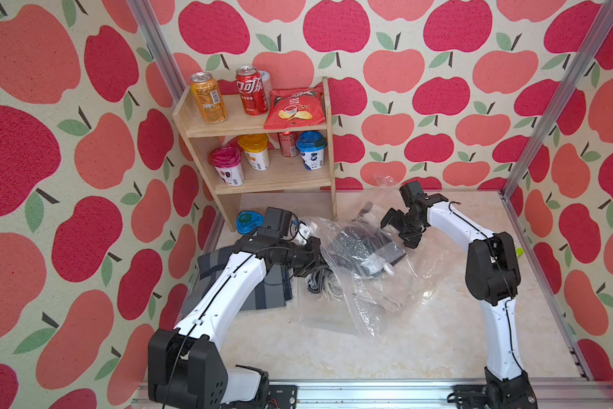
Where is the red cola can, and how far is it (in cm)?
(250, 80), 75.1 cm
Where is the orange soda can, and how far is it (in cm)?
(210, 103), 75.2 cm
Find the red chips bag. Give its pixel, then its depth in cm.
(303, 107), 78.6 cm
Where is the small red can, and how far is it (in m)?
(287, 139), 0.981 m
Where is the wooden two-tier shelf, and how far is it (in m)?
(237, 156), 0.896 m
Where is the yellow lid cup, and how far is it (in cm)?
(254, 146), 92.7 cm
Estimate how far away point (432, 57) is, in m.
0.885
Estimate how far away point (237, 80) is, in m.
0.751
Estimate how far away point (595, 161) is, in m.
0.819
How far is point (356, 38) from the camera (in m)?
0.846
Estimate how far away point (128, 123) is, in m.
0.723
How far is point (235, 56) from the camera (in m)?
0.871
